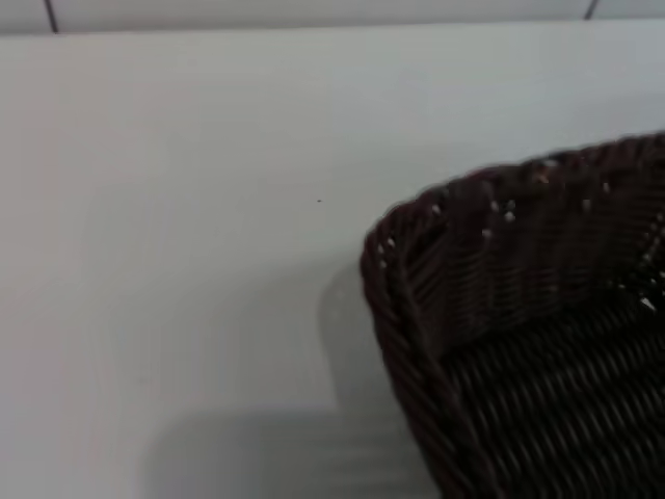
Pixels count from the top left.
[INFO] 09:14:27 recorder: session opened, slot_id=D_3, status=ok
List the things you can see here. A dark woven basket and a plain white surface with shadows on it.
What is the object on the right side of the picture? A dark brown woven basket
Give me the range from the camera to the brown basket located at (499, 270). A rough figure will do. roughly 0.30 m
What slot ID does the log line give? D_3
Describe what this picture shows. A slightly blurry close view shows part of a dark brown woven basket resting on a white surface, with soft shadows beside it.
